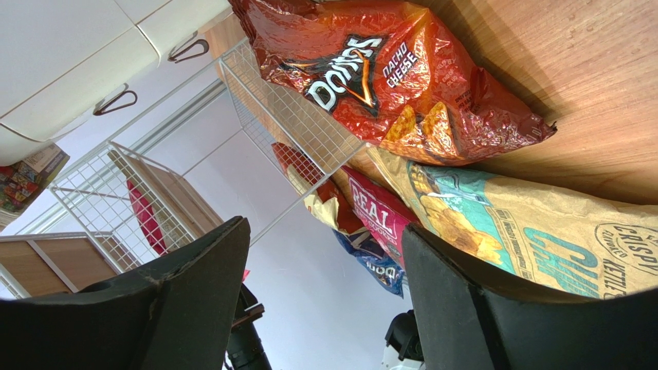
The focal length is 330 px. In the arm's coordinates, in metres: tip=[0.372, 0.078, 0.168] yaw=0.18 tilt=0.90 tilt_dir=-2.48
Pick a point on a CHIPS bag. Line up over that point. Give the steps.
CHIPS bag: pixel (366, 54)
Going straight down, the gripper lands at: (530, 37)
Offset right in the picture: about -0.080 m
Offset up in the picture: about -0.053 m
Picture right, in the arm's axes = (cos(yaw), sin(yaw)) = (cos(0.18), sin(0.18)) = (0.984, 0.179)
Picture up, in the arm's axes = (-sin(yaw), cos(yaw)) = (-0.179, 0.984)
Move = offset right * picture right + offset up * picture up = -0.080 * (0.984, 0.179) + (-0.053) * (-0.179, 0.984) = (-0.069, -0.066) m
Target = tip + move = (0.372, 0.078) + (-0.069, -0.066) = (0.303, 0.012) m
Distance to move = sqrt((-0.069)^2 + (-0.066)^2) = 0.095 m
Lined up to begin with (within 0.02 m)? 0.095 >= 0.02, so no
